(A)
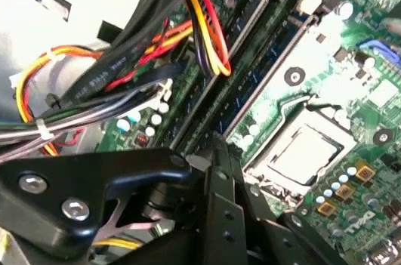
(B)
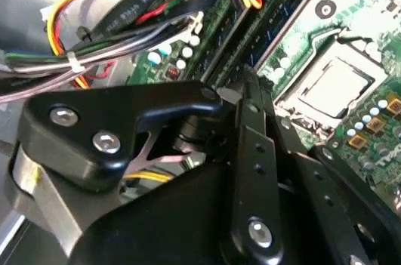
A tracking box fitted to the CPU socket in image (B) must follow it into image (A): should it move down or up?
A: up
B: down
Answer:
B
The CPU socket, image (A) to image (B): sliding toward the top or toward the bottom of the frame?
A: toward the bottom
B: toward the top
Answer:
B
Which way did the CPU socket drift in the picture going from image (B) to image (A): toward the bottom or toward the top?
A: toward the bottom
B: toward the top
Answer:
A
